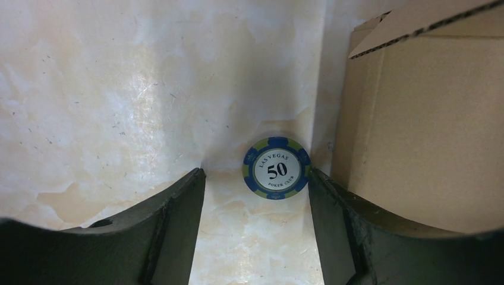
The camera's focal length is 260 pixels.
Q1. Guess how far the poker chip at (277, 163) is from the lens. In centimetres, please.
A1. 14.7 centimetres from the camera.

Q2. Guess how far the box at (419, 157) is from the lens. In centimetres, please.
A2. 14.7 centimetres from the camera.

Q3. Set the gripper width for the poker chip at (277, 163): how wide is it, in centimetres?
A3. My estimate is 3.9 centimetres.

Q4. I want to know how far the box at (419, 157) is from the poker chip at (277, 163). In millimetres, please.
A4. I get 82 millimetres.

